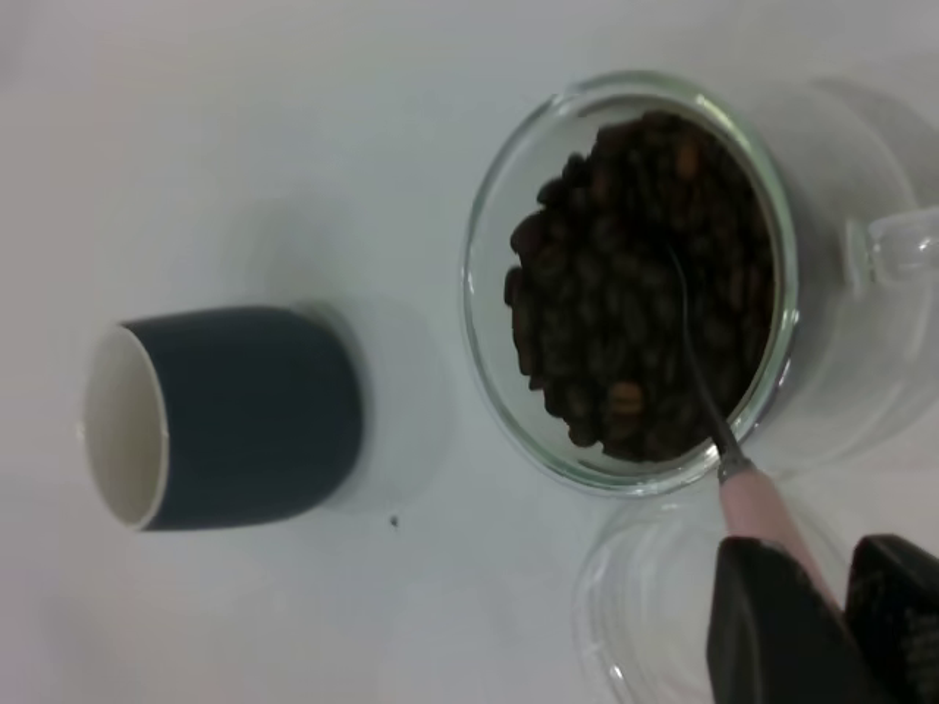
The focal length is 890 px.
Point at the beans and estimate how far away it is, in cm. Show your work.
Pixel: (646, 280)
Opposite edges: (535, 389), (753, 195)
Size in the image = sqrt((753 - 535)**2 + (389 - 195)**2) = 292 px
Real size ~ 6.8 cm
Distance from the camera = focal length * real size / size in the image = 890 * 6.8 / 292 = 20.7 cm
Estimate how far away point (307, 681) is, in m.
0.429
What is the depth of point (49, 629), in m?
0.678
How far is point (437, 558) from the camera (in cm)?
35.7
